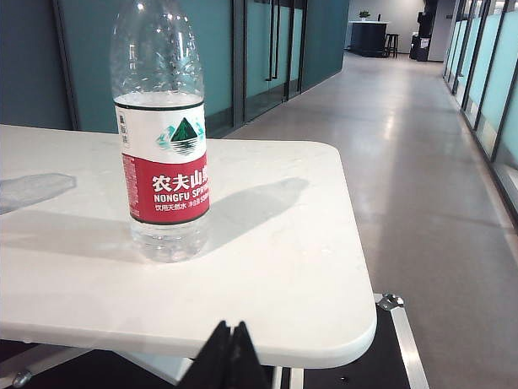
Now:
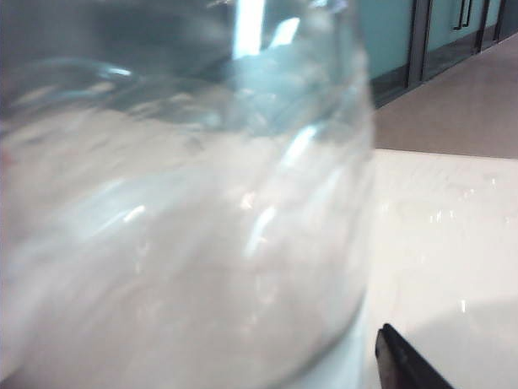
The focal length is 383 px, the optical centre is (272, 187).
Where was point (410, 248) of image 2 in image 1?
[228, 173]
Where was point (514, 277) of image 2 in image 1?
[274, 177]
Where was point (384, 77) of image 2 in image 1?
[214, 117]
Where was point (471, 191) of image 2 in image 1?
[259, 152]
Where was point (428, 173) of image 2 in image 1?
[237, 147]
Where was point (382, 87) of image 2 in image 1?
[213, 126]
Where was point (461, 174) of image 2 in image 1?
[255, 146]
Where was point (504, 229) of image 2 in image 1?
[273, 164]
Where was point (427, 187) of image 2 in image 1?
[237, 152]
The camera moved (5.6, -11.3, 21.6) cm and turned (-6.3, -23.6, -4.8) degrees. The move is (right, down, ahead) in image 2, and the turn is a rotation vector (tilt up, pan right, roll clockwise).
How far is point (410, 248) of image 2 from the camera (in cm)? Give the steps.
Match in image 1: (228, 173)
Lens distortion: small
Without the rotation = (228, 173) rotated by (6.3, 23.6, 4.8) degrees = (393, 132)
Parallax in y = 132 − 248 = -116 px
Pixels from centre = 132 − 187 = -55 px
Depth = (focal length × move down − pixels from centre × move ahead) ÷ parallax = (383 × (-11.3) − (-55) × 21.6) ÷ (-116) = (-4327.9 − (-1188)) ÷ (-116) = -3139.9 ÷ (-116) = 27.1 cm
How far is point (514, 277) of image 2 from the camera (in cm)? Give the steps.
Match in image 1: (274, 177)
Lens distortion: small
Without the rotation = (274, 177) rotated by (6.3, 23.6, 4.8) degrees = (445, 138)
Parallax in y = 138 − 277 = -139 px
Pixels from centre = 138 − 187 = -49 px
Depth = (focal length × move down − pixels from centre × move ahead) ÷ parallax = (383 × (-11.3) − (-49) × 21.6) ÷ (-139) = (-4327.9 − (-1058.4)) ÷ (-139) = -3269.5 ÷ (-139) = 23.5 cm
